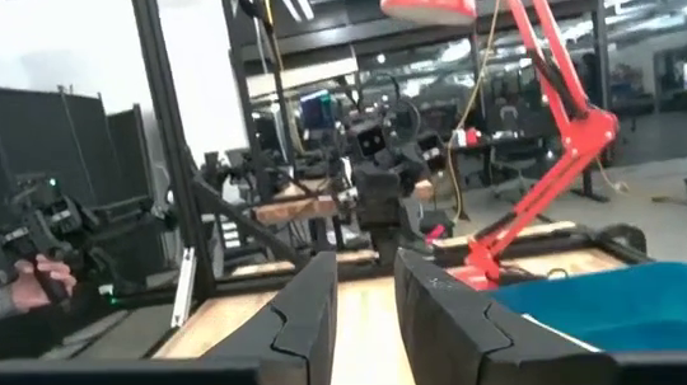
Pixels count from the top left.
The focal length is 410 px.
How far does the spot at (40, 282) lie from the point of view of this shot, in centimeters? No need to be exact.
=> 71 cm.
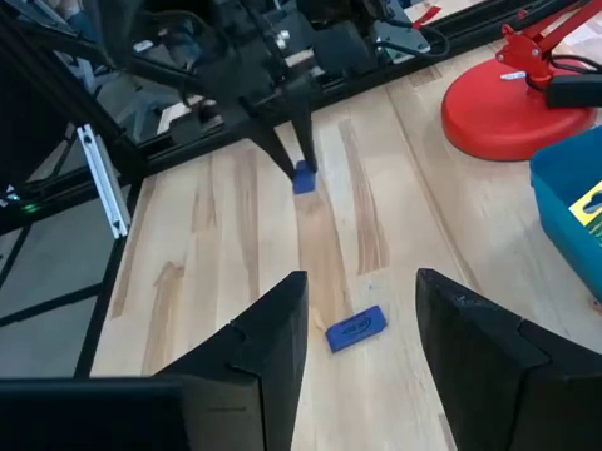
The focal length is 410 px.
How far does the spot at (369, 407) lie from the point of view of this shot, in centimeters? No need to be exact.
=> 29 cm.
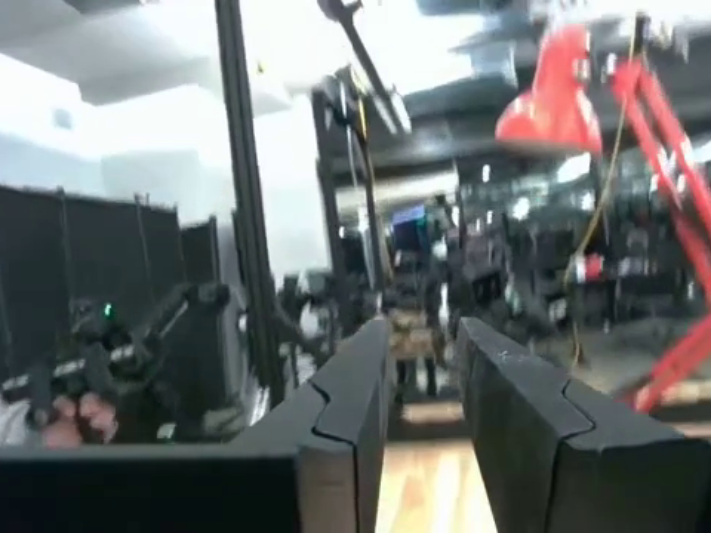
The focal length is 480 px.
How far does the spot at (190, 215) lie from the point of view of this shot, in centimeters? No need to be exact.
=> 374 cm.
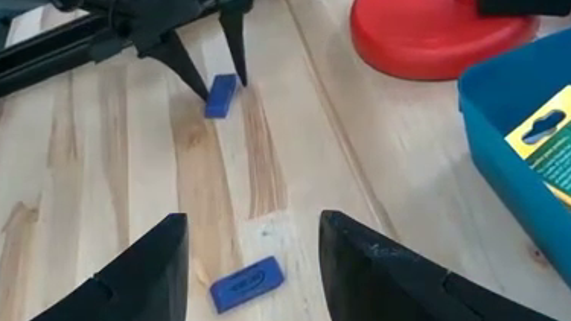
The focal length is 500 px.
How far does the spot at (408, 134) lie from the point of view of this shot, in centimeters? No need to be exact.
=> 38 cm.
